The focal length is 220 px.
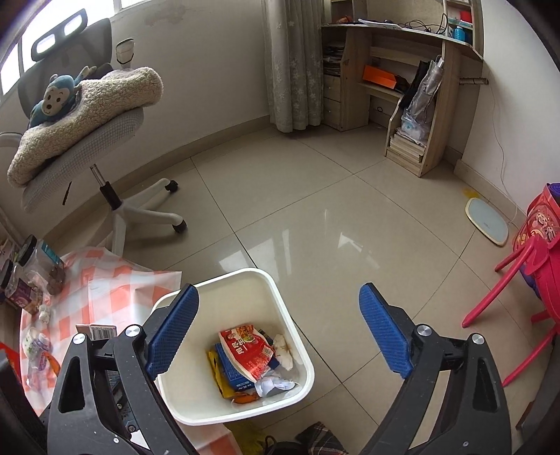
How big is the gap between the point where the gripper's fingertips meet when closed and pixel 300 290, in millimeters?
498

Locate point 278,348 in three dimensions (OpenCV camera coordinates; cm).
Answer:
(-0.3, 26.9, 43.2)

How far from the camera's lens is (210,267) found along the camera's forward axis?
678 millimetres

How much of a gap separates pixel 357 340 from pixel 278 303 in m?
0.328

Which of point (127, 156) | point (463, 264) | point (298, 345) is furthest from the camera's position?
point (127, 156)

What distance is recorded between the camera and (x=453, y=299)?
494 millimetres

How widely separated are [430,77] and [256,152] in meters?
0.968

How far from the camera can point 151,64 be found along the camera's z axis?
737 millimetres

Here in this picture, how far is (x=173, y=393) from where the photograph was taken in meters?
0.227

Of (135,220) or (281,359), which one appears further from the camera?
(135,220)

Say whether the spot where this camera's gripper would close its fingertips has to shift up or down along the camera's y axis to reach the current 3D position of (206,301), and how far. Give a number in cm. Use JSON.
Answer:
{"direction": "down", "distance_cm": 9.2}

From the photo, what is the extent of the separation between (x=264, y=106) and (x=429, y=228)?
1202mm

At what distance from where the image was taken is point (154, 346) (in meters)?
0.062

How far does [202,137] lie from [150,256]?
0.825m

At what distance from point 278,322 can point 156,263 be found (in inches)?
21.28

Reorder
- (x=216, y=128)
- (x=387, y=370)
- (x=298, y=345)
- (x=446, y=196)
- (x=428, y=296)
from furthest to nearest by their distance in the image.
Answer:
(x=216, y=128)
(x=446, y=196)
(x=428, y=296)
(x=387, y=370)
(x=298, y=345)

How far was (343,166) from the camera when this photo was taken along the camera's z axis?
993 mm

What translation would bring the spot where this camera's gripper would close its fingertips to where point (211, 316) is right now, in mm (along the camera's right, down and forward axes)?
(-137, 136, 259)

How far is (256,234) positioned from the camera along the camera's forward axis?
754 mm

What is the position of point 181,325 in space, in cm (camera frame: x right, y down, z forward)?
(-4.6, 4.5, 8.7)

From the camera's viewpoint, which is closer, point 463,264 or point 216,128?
point 463,264

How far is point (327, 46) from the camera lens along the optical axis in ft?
3.124

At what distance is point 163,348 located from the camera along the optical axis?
6.7cm

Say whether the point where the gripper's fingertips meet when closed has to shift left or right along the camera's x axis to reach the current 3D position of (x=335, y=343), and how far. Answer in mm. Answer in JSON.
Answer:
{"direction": "right", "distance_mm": 142}

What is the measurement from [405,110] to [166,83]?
1.254m

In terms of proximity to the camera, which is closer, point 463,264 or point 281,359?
point 281,359

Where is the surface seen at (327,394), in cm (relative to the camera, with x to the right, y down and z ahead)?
(11.4, 39.9, 40.0)
